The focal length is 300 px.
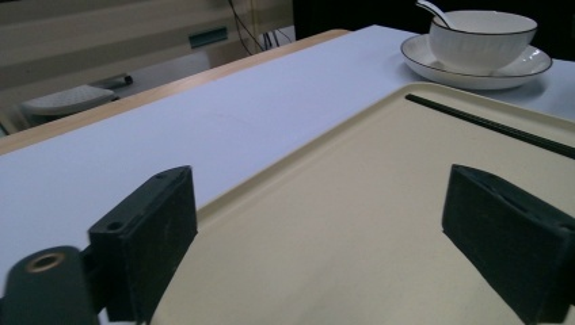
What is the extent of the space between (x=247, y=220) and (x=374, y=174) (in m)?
0.115

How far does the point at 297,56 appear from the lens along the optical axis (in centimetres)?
49.5

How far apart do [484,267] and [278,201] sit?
0.545 feet

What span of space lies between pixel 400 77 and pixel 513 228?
1.242 ft

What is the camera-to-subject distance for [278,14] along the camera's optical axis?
58.67 inches

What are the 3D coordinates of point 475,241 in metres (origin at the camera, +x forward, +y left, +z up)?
(0.082, -0.052, -0.022)

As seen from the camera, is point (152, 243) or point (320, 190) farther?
point (320, 190)

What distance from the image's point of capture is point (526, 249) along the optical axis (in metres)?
0.065

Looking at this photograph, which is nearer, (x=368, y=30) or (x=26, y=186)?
(x=26, y=186)

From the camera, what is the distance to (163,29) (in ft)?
4.027

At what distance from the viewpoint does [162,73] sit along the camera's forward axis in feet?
5.321

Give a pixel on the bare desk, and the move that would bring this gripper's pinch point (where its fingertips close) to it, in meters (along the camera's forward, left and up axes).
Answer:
[238, 115], offset (0.234, 0.068, 0.063)

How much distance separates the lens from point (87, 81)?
1153 millimetres

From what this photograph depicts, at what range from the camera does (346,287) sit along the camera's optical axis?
0.579 feet

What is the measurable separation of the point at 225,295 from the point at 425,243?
5.28 inches

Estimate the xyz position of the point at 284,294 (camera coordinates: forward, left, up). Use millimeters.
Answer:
(175, 2, -79)

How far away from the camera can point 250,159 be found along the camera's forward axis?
0.923 feet

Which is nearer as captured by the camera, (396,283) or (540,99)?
(396,283)
